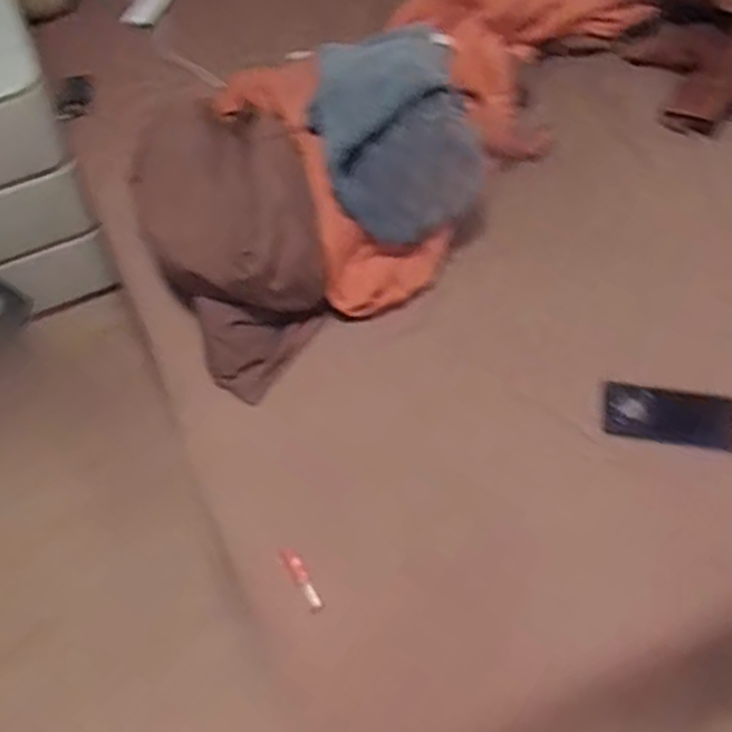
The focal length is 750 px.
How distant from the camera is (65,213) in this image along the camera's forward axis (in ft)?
4.68

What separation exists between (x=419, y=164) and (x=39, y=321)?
952 mm

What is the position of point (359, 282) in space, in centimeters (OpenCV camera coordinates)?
(-0.9, -11.6, 104.0)

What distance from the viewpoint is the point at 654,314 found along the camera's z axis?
104.2 centimetres

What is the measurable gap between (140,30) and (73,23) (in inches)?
5.56

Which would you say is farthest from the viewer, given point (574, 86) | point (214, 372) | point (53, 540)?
point (53, 540)

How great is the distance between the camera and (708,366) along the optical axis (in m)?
1.03

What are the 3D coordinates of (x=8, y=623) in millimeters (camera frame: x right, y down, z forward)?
(-681, 489, 1433)

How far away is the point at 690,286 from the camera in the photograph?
3.481ft

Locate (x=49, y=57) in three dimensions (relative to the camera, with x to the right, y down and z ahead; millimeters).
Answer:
(-582, -568, 1359)

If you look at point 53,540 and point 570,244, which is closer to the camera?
point 570,244

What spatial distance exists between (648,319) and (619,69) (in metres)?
0.49

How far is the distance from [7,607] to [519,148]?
1.25 meters

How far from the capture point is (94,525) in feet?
4.92

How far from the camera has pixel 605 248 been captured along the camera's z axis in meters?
1.08

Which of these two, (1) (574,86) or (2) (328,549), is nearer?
(2) (328,549)

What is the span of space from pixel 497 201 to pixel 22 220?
0.90m

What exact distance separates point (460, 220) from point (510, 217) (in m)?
0.08

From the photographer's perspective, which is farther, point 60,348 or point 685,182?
point 60,348

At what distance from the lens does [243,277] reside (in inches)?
38.18

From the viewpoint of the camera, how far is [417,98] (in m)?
1.01

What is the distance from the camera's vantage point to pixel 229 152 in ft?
3.56

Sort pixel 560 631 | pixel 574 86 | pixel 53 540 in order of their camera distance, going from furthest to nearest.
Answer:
1. pixel 53 540
2. pixel 574 86
3. pixel 560 631
